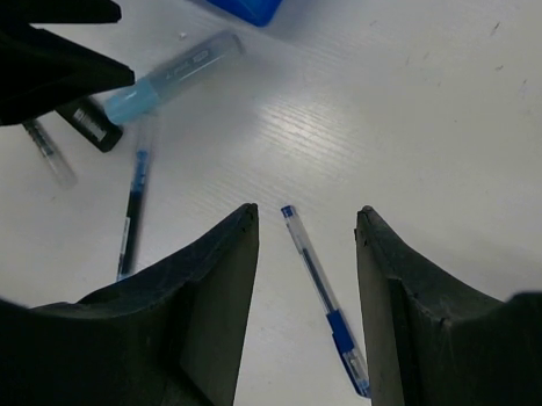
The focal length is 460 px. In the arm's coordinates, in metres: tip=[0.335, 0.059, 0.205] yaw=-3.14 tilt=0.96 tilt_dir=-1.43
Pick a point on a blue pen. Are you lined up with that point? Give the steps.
Blue pen: pixel (353, 362)
Spot straight below the gripper: (365, 202)
Error right in the picture ≈ -0.008 m
Error up in the picture ≈ -0.117 m
Picture right, in the arm's axes = (cos(yaw), sin(yaw)) = (cos(-3.14), sin(-3.14)) = (-1.000, -0.002)
Picture up, in the arm's axes = (-sin(yaw), cos(yaw)) = (0.002, -1.000)
Move = error right × picture right + error up × picture up = -0.008 × (-1.000, -0.002) + (-0.117) × (0.002, -1.000) = (0.008, 0.117) m
Goal = tip + move = (0.335, 0.059) + (0.008, 0.117) = (0.343, 0.176) m
Length of the move = √(0.008² + 0.117²) = 0.117 m
Lined up (within 0.02 m)? 0.117 ≥ 0.02, so no
